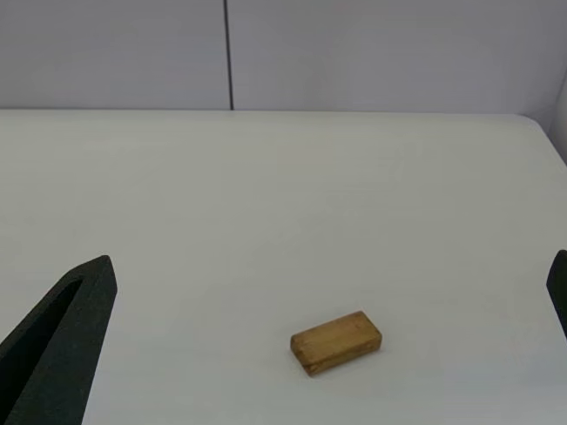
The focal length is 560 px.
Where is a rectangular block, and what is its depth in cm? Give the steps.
Position in the image: (344, 338)
Edges: (297, 357), (374, 326)
Span in the image = √((374 - 297)² + (357 - 326)²) = 83 px
True span ≈ 6.2 cm
Depth = focal length × true span / span in the image = 560 × 6.2 / 83 = 41.8 cm
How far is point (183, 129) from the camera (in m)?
0.706
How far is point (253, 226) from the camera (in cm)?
54.1
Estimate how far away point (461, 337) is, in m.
0.427
